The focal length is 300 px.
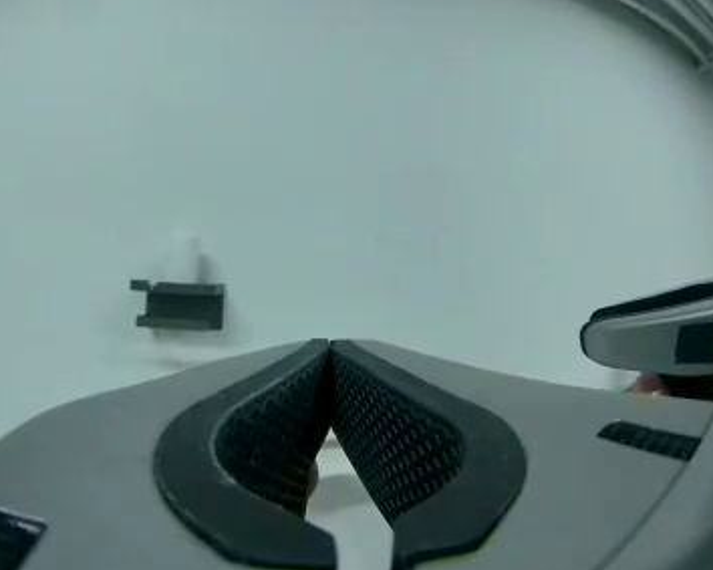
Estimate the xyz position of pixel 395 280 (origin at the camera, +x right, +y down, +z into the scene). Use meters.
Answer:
(0.090, -0.008, 0.710)

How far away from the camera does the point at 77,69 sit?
1.580 ft

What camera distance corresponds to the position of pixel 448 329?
0.742 m

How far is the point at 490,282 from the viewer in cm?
78.0

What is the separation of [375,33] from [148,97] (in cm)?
69.9

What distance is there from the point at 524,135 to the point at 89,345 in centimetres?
130.8

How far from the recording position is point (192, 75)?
1.894ft

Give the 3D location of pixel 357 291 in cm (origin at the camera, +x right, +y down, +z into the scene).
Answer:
(0.3, 1.4, 68.6)

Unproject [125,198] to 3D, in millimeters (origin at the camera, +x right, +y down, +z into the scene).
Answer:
(-511, -163, 547)

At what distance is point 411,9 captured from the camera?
2.488 feet

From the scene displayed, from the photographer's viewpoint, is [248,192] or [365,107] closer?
[248,192]

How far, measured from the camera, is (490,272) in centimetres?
78.1

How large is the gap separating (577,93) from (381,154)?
988 mm

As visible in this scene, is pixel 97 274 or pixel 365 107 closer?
pixel 97 274

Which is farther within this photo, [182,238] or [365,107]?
[365,107]

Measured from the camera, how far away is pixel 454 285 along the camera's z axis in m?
0.750

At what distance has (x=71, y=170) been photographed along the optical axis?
0.503 meters

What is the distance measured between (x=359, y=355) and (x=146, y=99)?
81.9 centimetres

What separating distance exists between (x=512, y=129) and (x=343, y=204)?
626mm

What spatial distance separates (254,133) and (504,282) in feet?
2.431

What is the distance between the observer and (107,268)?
0.542 m
